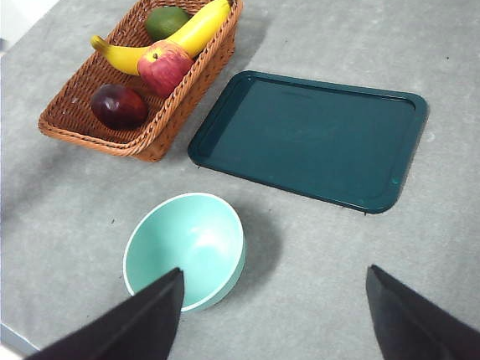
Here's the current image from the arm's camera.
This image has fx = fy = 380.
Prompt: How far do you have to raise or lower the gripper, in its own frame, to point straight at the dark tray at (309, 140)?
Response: down 3.8 cm

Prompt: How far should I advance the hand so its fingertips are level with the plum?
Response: 38.8 cm

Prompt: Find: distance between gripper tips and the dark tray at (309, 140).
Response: 34.5 cm

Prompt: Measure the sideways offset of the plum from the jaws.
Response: left 20.0 cm

